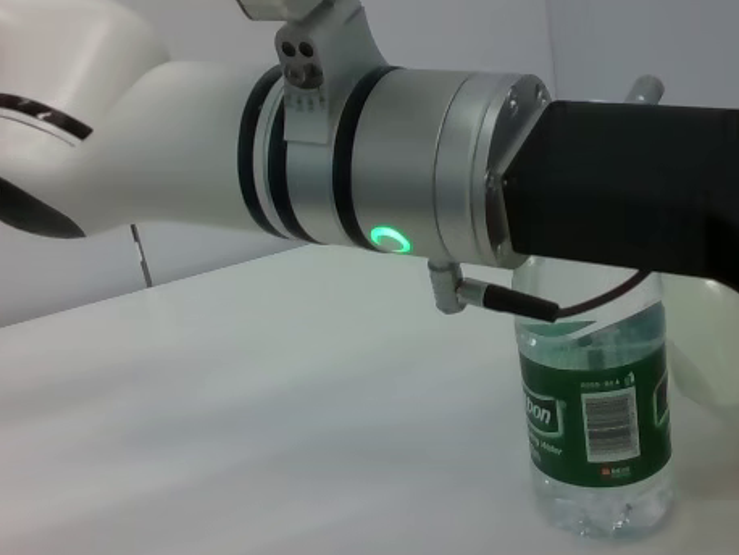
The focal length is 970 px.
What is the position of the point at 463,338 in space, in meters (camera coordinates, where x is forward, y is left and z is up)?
(0.620, -0.060, -0.039)

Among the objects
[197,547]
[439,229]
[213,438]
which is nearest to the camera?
[439,229]

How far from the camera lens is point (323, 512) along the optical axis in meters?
0.463

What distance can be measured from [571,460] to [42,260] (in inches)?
20.69

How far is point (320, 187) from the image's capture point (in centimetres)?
32.1

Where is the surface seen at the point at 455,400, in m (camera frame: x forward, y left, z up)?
(0.543, -0.048, -0.069)

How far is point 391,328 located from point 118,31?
32.4 cm

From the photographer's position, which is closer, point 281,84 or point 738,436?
point 281,84

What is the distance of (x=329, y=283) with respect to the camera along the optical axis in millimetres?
754

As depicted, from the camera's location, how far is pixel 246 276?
796 millimetres

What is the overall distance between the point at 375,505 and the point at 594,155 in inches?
8.99

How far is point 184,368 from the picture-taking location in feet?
2.121

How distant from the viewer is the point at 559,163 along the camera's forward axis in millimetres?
299

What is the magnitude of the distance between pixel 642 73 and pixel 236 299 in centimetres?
36.0

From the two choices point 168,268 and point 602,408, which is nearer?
point 602,408

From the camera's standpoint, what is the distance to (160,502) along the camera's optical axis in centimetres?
49.5

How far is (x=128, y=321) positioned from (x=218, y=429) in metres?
0.214

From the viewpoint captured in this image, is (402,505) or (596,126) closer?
(596,126)

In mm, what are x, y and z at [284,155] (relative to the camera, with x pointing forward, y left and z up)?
(324, 28, 40)

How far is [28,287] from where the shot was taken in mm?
790

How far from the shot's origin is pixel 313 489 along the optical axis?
483 millimetres

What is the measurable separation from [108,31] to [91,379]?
0.334 m

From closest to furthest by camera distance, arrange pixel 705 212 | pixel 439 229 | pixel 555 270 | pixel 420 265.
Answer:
pixel 705 212
pixel 439 229
pixel 555 270
pixel 420 265
